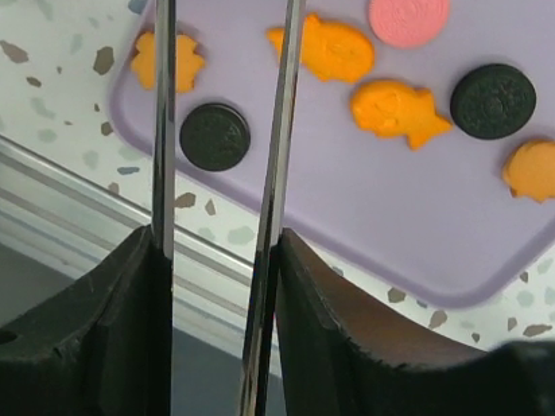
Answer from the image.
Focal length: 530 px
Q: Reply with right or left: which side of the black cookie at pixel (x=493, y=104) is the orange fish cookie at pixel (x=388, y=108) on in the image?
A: Left
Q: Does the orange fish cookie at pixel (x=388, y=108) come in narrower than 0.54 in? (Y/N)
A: N
